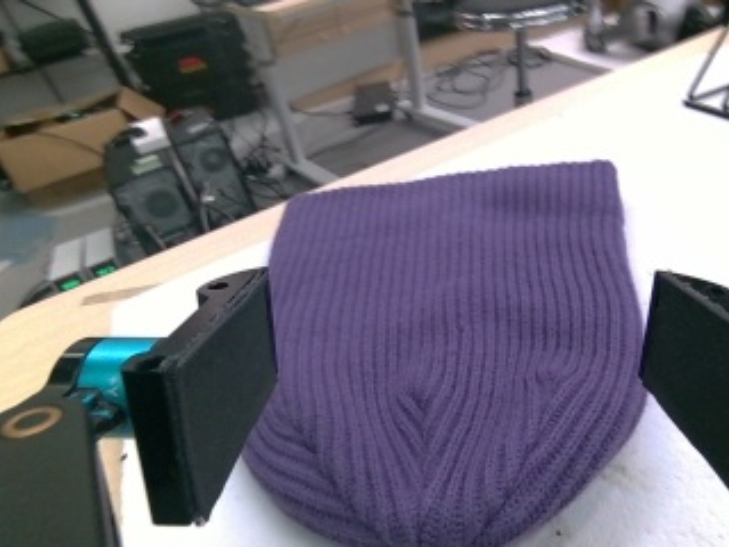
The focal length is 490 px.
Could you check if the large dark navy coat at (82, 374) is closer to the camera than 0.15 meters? No large dark navy coat in view, so I can't say.
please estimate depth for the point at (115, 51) 2.536 meters from the camera.
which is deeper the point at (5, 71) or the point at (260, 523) The point at (5, 71) is further.
